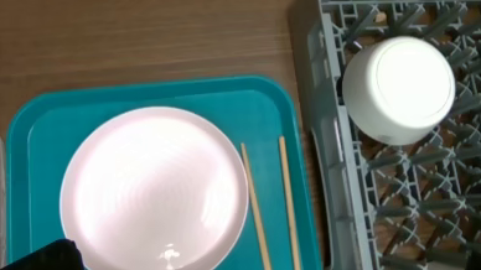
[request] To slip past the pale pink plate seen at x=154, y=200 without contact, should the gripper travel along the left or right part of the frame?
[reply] right
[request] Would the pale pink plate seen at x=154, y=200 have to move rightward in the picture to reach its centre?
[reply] yes
